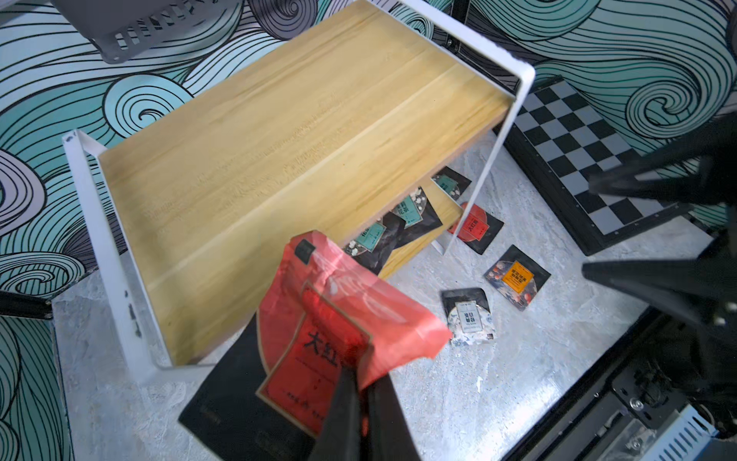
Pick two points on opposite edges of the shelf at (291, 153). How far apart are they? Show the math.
Actual size ≈ 29.4 cm
Edges: (137, 266), (438, 47)
Size in pixels = sqrt((438 - 137)^2 + (266 - 47)^2) = 372 px
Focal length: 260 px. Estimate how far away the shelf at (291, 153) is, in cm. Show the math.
Distance from the camera = focal length * actual size / size in pixels = 260 * 29.4 / 372 = 20.5 cm
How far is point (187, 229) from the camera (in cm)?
18.6
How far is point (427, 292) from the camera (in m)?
0.482
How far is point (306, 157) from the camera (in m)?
0.202
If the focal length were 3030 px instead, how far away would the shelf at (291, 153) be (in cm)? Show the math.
Distance from the camera = focal length * actual size / size in pixels = 3030 * 29.4 / 372 = 239.5 cm
